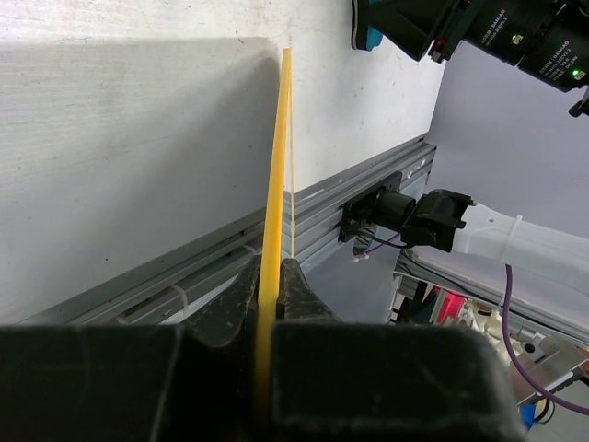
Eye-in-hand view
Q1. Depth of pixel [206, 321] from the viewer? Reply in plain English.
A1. The range from the camera to pixel [206, 321] is 83 mm.

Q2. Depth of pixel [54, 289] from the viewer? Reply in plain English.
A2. The range from the camera to pixel [54, 289] is 227 mm.

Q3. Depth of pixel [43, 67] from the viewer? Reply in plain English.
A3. The range from the camera to pixel [43, 67] is 182 mm.

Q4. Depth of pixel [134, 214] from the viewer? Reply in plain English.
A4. The range from the camera to pixel [134, 214] is 255 mm.

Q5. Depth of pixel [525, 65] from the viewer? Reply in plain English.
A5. The range from the camera to pixel [525, 65] is 315 mm.

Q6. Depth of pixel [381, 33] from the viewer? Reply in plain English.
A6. The range from the camera to pixel [381, 33] is 395 mm.

